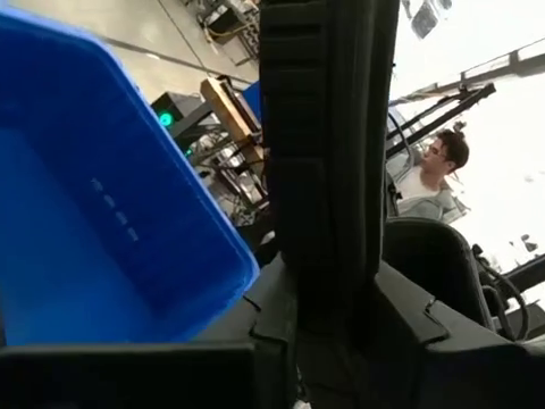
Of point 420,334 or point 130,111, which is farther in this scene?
point 130,111

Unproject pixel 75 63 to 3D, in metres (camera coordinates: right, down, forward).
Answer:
(-0.266, -0.192, 0.520)

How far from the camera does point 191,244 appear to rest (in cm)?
58.3

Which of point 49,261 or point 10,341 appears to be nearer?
point 10,341

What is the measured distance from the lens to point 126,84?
1.828 ft

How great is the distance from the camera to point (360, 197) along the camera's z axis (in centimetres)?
8.1

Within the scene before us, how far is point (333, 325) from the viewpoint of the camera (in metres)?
0.092

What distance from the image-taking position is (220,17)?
519.2 cm

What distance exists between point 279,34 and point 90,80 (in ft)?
1.844

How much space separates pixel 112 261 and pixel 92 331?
0.125 metres

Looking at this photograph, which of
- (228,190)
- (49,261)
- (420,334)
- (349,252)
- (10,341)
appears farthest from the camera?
(228,190)

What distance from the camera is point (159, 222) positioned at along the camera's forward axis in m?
0.588

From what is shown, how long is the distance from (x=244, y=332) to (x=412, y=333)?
30 millimetres

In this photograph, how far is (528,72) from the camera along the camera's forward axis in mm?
2221

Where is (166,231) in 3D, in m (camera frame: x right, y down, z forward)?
(-0.164, 0.042, 0.588)

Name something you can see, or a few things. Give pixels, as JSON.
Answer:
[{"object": "person", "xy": [439, 170]}]

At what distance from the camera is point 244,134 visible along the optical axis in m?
1.729

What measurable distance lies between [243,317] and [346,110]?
0.045 meters
